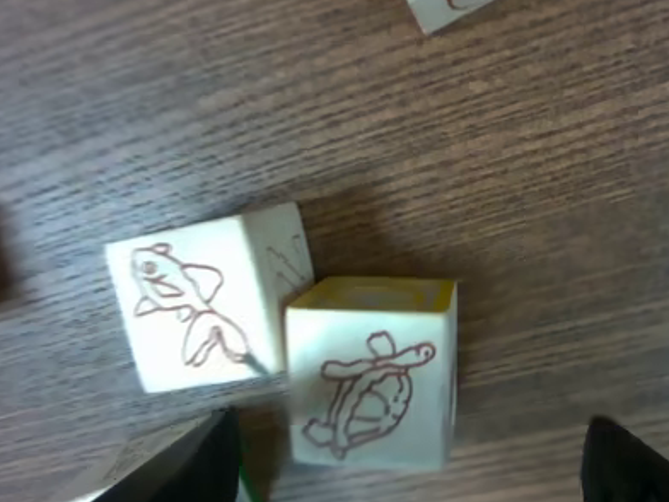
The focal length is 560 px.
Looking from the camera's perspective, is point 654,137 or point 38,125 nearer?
point 654,137

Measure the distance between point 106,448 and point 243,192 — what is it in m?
0.079

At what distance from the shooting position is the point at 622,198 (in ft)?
0.366

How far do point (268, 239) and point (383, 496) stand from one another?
0.072 meters

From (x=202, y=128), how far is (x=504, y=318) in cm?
8.3

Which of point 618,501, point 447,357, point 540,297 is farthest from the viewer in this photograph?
point 540,297

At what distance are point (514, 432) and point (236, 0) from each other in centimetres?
11.8

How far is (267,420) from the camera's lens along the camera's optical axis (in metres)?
0.142

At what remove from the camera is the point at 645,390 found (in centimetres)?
11.6

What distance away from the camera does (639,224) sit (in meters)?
0.111

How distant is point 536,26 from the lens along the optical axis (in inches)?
4.37

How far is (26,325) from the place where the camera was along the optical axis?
15.6 centimetres

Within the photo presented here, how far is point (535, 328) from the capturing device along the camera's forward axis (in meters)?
0.121

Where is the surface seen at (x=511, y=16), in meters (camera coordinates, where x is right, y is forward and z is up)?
(0.037, 0.112, 0.050)

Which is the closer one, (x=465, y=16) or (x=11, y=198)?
(x=465, y=16)

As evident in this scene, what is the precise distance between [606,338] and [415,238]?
0.159ft

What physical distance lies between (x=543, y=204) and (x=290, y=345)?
0.061 m

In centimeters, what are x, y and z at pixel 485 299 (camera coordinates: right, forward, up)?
(3.5, 12.3, -1.1)

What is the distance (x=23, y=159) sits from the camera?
0.488 feet

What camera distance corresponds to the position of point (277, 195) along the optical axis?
13.2cm

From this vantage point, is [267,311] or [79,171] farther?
[79,171]

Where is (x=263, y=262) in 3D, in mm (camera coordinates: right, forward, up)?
(-13, 107, -2)

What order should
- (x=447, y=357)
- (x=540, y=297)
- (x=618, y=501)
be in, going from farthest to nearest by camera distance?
(x=540, y=297) > (x=447, y=357) > (x=618, y=501)
